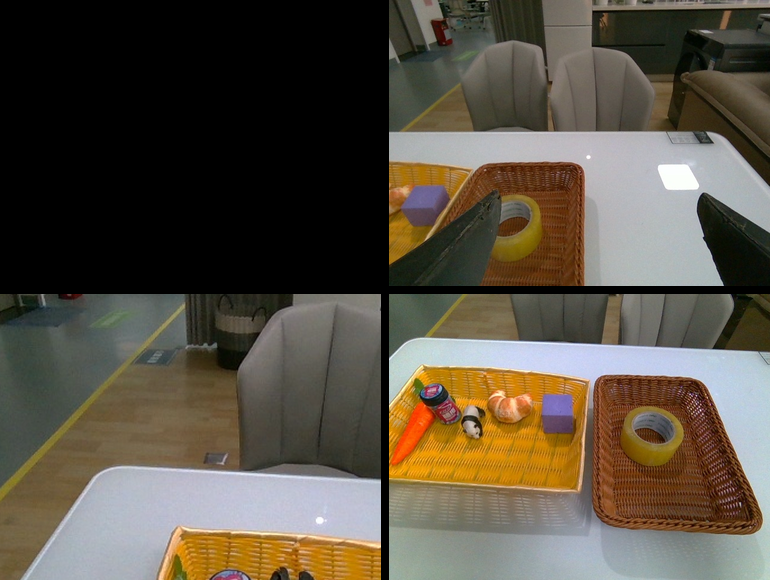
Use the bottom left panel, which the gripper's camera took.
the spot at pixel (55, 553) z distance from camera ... 63.4 cm
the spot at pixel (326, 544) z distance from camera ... 48.8 cm
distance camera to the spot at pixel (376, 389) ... 96.7 cm
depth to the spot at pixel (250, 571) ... 50.7 cm
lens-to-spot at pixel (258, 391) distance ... 102.4 cm
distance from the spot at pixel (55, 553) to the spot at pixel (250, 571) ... 28.6 cm
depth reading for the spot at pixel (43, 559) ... 62.3 cm
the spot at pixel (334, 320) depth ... 100.4 cm
